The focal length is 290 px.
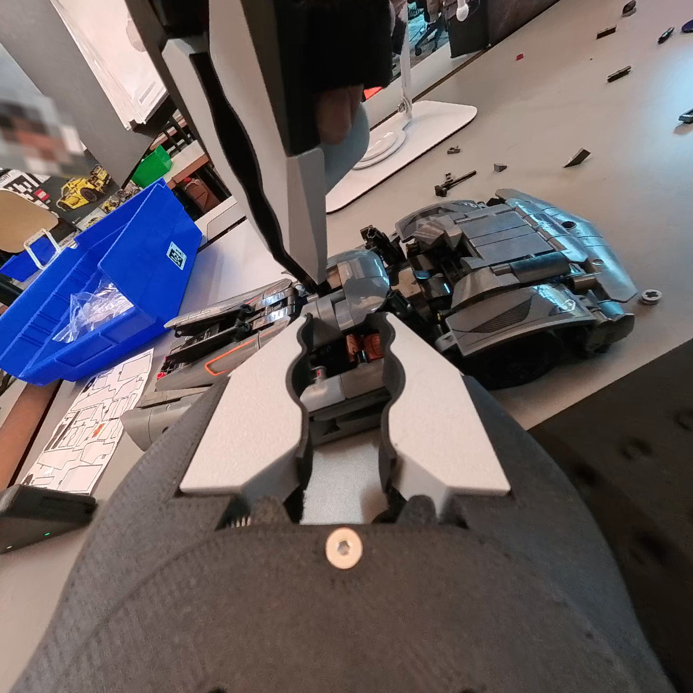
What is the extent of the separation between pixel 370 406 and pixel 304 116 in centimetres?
12.9

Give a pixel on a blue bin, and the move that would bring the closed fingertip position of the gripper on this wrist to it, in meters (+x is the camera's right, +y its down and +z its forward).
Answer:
[112, 270], offset (-0.252, -0.067, 0.161)

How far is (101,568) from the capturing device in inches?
1.98

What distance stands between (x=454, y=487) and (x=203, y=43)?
0.165 meters

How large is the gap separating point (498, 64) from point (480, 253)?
45.7 centimetres

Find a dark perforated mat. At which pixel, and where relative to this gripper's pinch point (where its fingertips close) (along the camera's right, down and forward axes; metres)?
[618, 431], offset (0.106, 0.049, -0.038)

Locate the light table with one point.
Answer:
[562, 112]

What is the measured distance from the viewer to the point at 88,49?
0.285m

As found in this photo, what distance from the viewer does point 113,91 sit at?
0.951 feet

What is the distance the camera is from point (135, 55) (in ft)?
0.905

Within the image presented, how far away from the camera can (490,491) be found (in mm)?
62

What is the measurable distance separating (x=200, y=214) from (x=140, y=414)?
81.72 inches

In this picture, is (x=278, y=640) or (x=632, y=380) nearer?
(x=278, y=640)

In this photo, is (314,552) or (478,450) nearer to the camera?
(314,552)

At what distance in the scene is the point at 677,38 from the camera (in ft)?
0.872

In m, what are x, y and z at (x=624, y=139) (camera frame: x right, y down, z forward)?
(0.215, -0.159, 0.224)

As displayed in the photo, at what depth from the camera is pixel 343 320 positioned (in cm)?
15.0

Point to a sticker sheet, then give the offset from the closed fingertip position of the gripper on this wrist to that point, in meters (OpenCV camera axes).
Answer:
(86,423), offset (-0.298, 0.104, 0.182)

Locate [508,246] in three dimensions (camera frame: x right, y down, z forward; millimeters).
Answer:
(83, -52, 150)

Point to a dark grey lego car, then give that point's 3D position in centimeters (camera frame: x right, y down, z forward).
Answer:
[525,300], at (8.0, -2.1, 13.0)

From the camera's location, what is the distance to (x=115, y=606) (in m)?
0.046

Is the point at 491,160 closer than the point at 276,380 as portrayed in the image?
No
